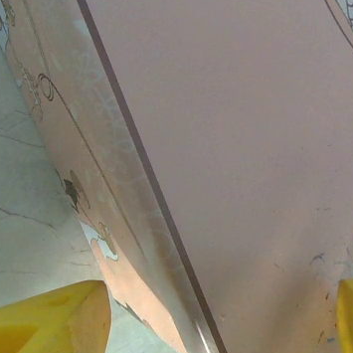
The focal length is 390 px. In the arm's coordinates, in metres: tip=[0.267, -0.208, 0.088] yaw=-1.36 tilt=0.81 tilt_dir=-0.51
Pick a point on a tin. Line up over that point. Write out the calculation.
Tin: at (253, 113)
Going straight down, the gripper lands at: (221, 301)
Offset right in the picture ~ -0.001 m
Offset up in the picture ~ 0.042 m
Picture right, in the arm's axes = (cos(yaw), sin(yaw)) = (cos(-1.36), sin(-1.36)) = (0.209, -0.978)
Picture up, in the arm's axes = (-sin(yaw), cos(yaw)) = (0.978, 0.209)
Move = offset right * picture right + offset up * picture up = -0.001 * (0.209, -0.978) + 0.042 * (0.978, 0.209) = (0.041, 0.010) m
Target = tip + move = (0.267, -0.208) + (0.041, 0.010) = (0.308, -0.198) m
Distance to move = sqrt(0.041**2 + 0.010**2) = 0.042 m
Lined up to begin with (within 0.02 m)? 0.042 >= 0.02, so no
